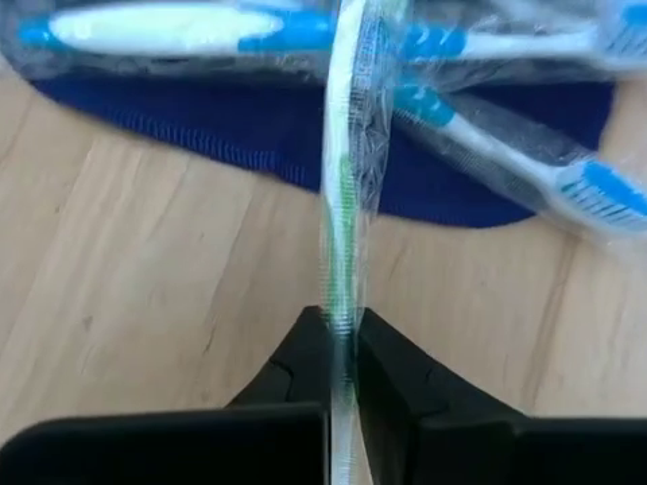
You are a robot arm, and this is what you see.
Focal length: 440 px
Operator: Would point (92,441) be farther from the viewpoint than point (175,315)?
Robot: No.
Operator: Give me the depth of the green wrapped toothbrush seen at (340,202).
Robot: Roughly 4.1 in.
Operator: From the camera, how far is point (231,275)?
Robot: Roughly 4.8 in.
Operator: What depth does the camera see point (543,138) at?
Robot: Roughly 5.3 in.
Operator: Camera distance of point (607,388)?
Robot: Roughly 5.4 in.
Operator: dist the green wrapped toothbrush seen at (340,202) to point (569,155)?
Robot: Roughly 3.0 in.
Operator: Checking: how far is point (130,328) from my camera right now?
Robot: Roughly 4.5 in.
Operator: Range to point (569,155)?
Robot: Roughly 5.2 in.
